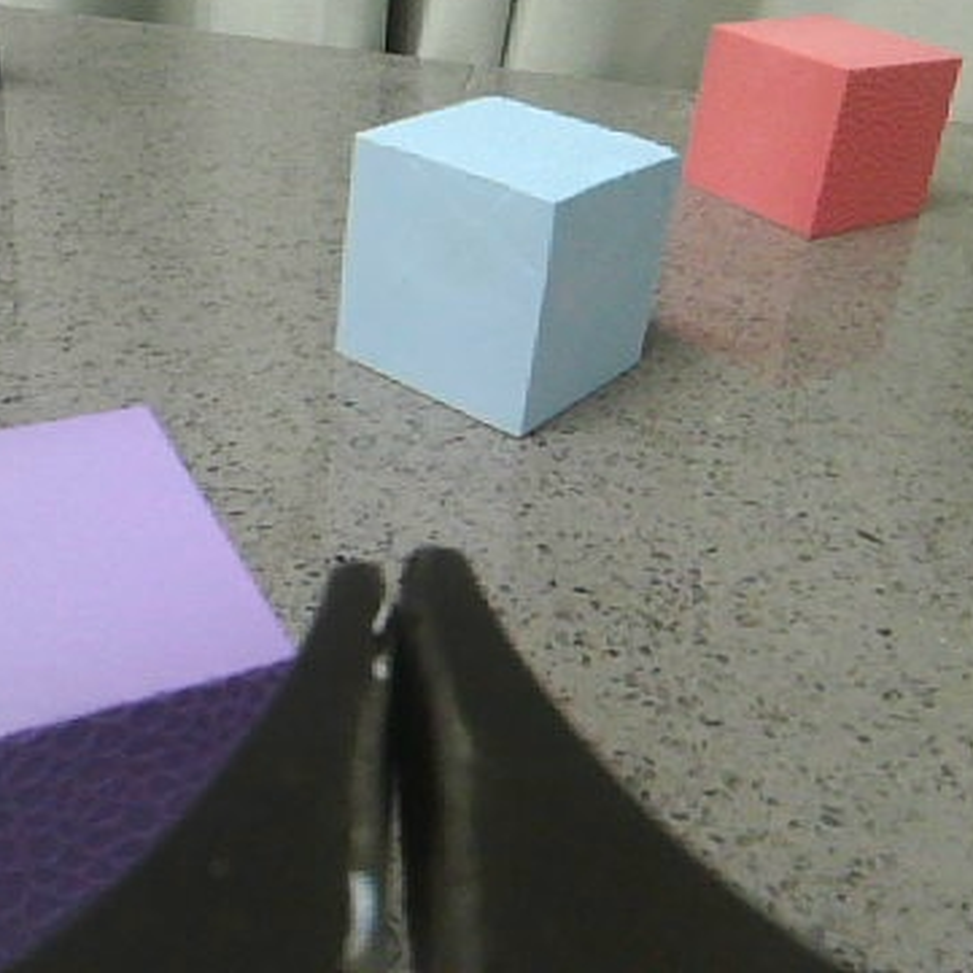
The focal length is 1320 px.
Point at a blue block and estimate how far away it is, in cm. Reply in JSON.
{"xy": [505, 219], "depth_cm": 30.6}
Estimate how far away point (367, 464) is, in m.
0.303
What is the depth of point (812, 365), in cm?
36.9
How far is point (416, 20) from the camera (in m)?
0.643
